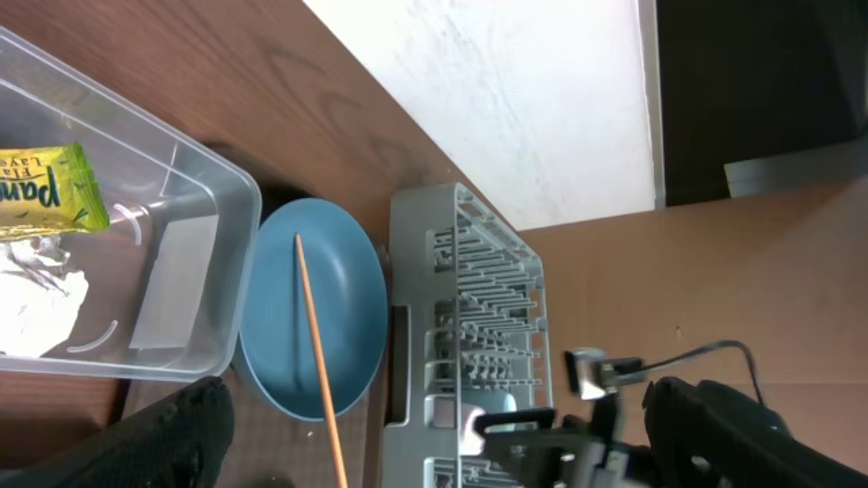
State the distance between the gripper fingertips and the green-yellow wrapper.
approx. 25.1 centimetres
